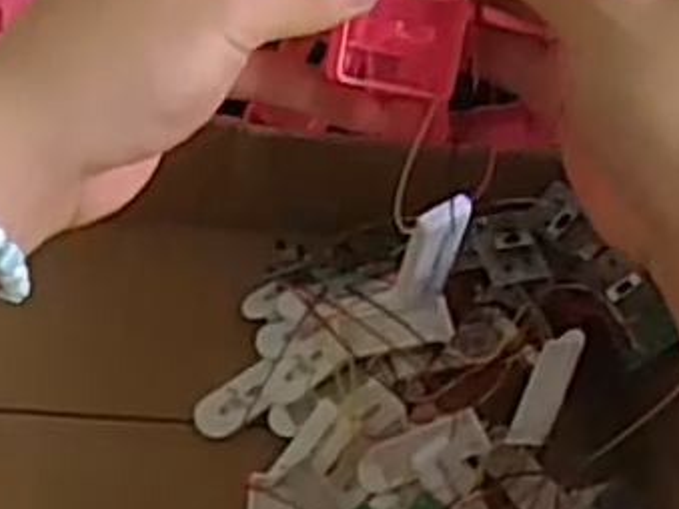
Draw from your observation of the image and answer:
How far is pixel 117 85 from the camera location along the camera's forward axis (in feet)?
1.073

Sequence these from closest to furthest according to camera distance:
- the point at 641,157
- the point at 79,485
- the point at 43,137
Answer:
the point at 43,137
the point at 641,157
the point at 79,485

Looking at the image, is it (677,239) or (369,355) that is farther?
(369,355)

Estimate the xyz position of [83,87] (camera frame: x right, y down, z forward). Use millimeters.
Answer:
(-64, -41, 324)

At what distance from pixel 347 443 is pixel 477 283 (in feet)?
0.319

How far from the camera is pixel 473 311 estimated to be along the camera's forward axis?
24.93 inches

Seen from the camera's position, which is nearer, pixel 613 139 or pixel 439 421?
pixel 613 139

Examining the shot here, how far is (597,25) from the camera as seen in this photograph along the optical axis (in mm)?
361

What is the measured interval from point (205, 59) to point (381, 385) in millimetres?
281

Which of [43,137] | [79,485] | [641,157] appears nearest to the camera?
[43,137]

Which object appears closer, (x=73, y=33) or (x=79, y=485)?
(x=73, y=33)

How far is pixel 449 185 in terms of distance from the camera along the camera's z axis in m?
0.442

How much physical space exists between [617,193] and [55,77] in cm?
16.0

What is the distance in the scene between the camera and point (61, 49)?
32.4cm

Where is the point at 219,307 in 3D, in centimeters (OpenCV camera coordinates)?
(-5.8, 2.6, 63.6)

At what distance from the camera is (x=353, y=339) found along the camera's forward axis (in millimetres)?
595

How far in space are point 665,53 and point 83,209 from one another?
0.527ft

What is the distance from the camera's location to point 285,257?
62.0 cm

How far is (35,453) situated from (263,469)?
0.102 metres

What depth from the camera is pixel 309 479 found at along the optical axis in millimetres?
574

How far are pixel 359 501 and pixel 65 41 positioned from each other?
31.4 cm

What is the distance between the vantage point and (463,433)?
23.22 inches

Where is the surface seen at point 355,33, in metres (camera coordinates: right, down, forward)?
(0.005, -0.067, 0.399)
